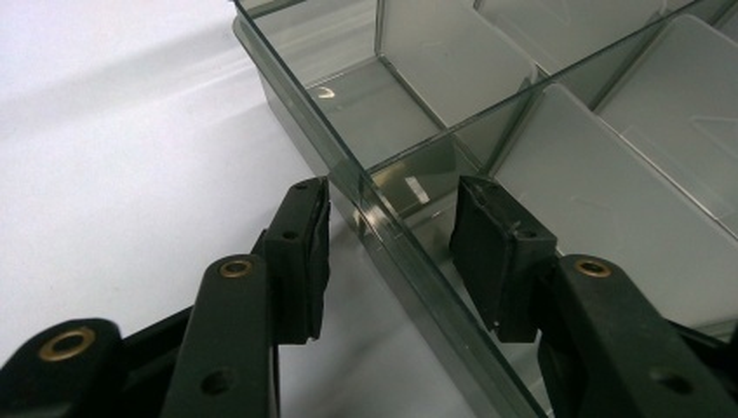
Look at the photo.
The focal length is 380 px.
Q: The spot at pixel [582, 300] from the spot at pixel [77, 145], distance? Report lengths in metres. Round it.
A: ~0.15 m
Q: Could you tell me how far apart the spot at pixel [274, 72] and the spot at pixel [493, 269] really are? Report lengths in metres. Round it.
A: ~0.07 m
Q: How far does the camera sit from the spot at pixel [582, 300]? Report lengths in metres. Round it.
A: ~0.05 m
